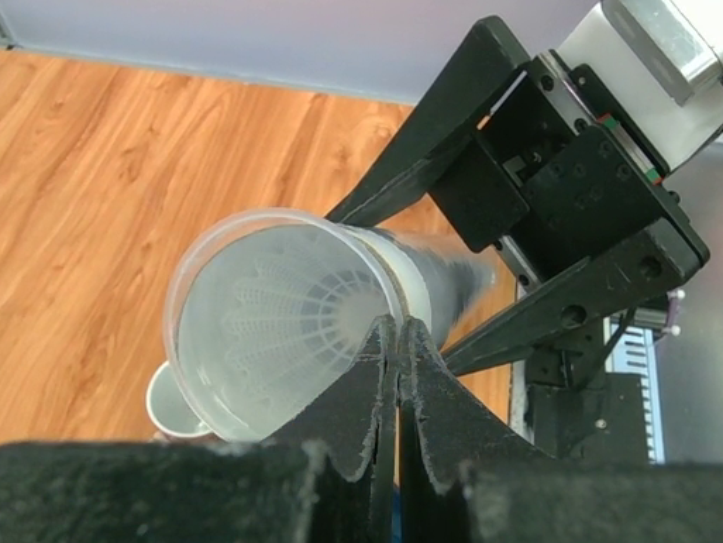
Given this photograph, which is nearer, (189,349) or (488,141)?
(189,349)

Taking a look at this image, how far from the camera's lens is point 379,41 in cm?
75.6

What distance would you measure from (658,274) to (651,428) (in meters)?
0.37

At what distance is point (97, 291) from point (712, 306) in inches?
23.39

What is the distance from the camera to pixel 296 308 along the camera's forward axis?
0.17m

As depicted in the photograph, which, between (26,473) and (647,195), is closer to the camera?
(26,473)

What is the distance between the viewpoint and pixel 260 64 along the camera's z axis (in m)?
0.82

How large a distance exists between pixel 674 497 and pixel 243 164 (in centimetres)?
68.6

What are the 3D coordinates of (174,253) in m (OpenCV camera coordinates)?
(-0.185, -0.019, 0.620)

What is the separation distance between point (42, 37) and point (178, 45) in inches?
7.70

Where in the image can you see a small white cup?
(165, 402)

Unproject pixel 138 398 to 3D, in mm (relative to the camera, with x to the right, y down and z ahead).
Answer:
(-189, 108, 534)

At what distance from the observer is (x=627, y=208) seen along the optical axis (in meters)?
0.20

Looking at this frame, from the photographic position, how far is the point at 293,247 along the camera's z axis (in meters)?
0.16

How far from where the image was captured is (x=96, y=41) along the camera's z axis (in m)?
0.85

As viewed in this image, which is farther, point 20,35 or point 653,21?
point 20,35

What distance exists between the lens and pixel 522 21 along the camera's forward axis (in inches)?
27.38

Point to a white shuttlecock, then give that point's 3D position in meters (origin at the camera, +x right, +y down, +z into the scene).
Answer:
(305, 303), at (-0.016, 0.009, 0.174)

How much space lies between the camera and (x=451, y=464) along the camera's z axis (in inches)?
2.68
